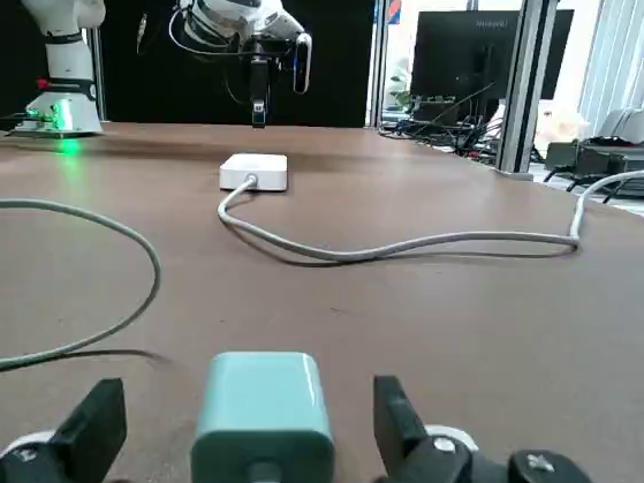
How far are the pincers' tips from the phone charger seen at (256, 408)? 1.8cm
